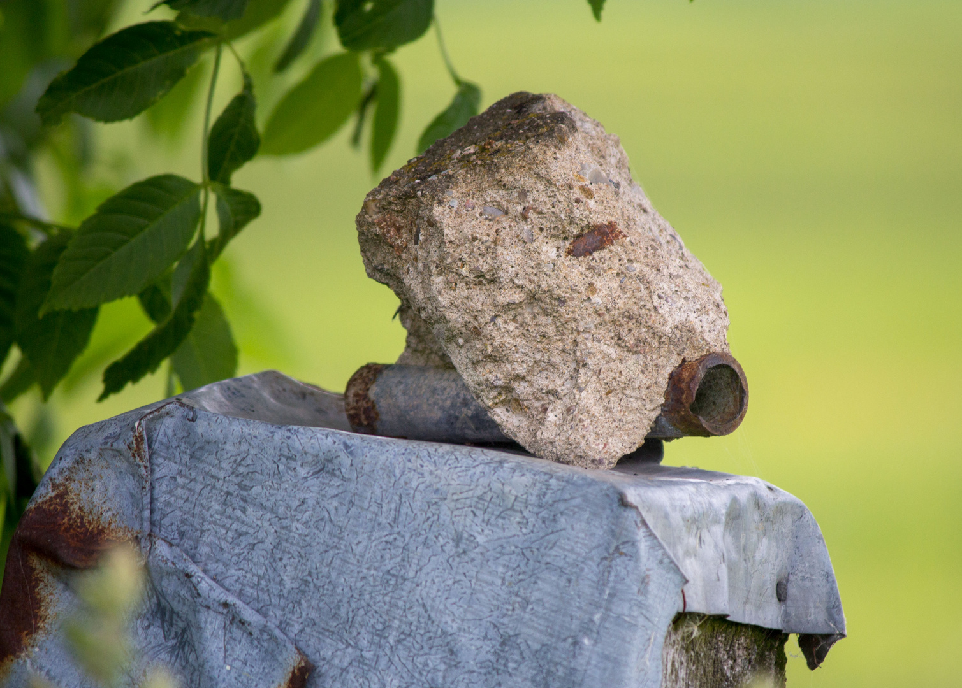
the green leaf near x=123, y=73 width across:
35 mm
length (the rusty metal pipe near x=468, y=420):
161 mm
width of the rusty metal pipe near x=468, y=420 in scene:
36 mm
